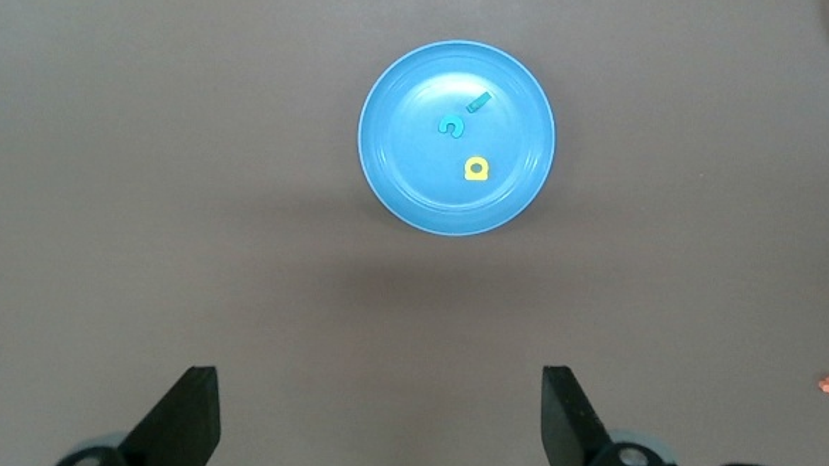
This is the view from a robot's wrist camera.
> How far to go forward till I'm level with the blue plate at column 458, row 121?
16.1 in
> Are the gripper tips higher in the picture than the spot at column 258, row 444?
yes
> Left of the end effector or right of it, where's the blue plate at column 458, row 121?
right
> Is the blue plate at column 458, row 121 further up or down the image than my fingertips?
up
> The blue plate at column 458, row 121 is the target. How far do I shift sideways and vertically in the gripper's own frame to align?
2.1 in to the right; 3.0 in up
